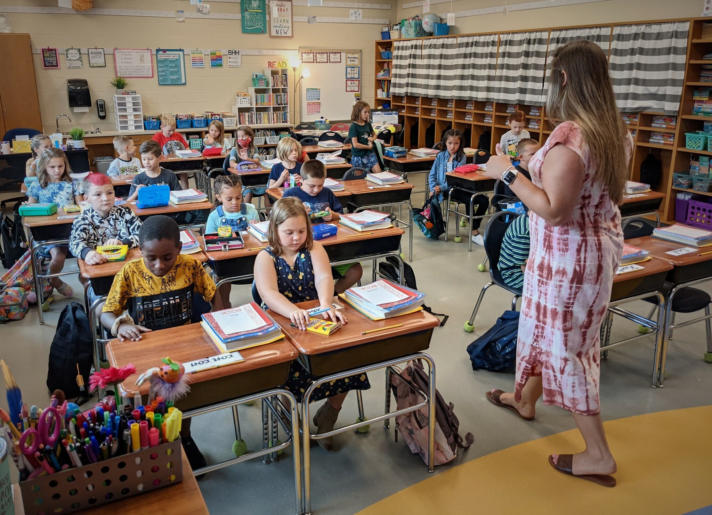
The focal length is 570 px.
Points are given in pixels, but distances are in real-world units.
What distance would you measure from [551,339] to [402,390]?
708 millimetres

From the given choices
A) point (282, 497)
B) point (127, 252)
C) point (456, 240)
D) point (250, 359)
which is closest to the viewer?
point (250, 359)

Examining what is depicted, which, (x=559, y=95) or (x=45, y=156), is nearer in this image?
(x=559, y=95)

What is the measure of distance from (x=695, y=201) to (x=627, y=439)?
432 centimetres

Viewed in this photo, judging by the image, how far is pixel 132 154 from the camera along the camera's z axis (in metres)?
5.97

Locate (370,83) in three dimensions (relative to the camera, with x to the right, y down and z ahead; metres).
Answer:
(0.28, -3.44, 11.34)

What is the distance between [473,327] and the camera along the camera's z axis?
3857 millimetres

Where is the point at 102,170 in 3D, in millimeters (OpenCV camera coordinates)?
(-3661, -1262, 8258)

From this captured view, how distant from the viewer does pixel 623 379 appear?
3246mm

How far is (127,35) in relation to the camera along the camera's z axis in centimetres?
894

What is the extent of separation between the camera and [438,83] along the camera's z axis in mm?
9648

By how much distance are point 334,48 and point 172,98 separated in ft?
10.5

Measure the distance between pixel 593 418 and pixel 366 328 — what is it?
100 centimetres

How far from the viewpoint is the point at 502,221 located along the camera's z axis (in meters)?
3.52

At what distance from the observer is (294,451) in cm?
215

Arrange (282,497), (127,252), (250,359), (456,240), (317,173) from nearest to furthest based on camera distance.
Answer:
(250,359)
(282,497)
(127,252)
(317,173)
(456,240)

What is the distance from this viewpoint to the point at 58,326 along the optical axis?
3.05 m

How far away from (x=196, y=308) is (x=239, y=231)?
35.7 inches

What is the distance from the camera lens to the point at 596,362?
233 centimetres

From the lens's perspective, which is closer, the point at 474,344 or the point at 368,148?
the point at 474,344

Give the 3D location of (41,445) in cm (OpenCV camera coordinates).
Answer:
(-62, 37, 113)

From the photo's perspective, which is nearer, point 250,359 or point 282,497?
point 250,359

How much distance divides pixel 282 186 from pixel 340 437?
9.22 feet
